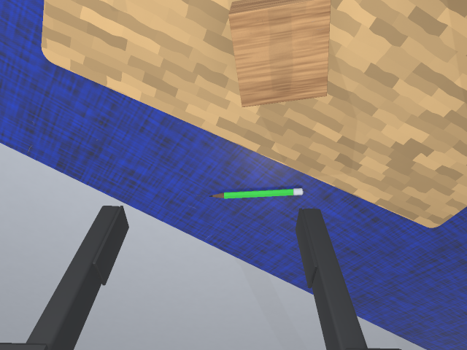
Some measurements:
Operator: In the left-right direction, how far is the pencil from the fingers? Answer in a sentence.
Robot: The horizontal offset in the image from the tool tip to the pencil is 43 mm to the right.
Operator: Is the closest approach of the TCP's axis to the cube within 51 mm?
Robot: No
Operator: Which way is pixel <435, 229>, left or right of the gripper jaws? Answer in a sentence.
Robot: To reach pixel <435, 229>, the hand has to go right.
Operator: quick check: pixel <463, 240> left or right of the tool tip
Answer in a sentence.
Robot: From the hand's current position, pixel <463, 240> is to the right.
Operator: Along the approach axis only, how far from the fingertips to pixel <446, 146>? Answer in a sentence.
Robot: The approach depth from the fingertips to pixel <446, 146> is about 142 mm.
